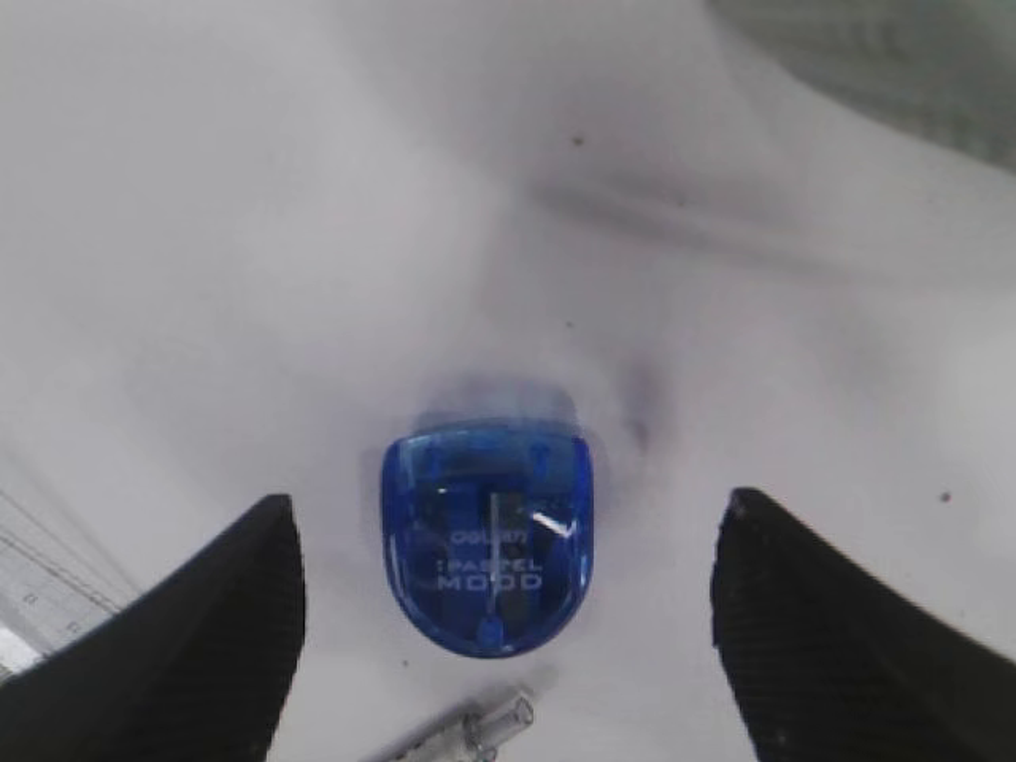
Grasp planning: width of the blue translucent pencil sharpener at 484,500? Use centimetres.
~3.5 centimetres
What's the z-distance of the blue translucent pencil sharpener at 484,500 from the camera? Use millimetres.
~130 millimetres
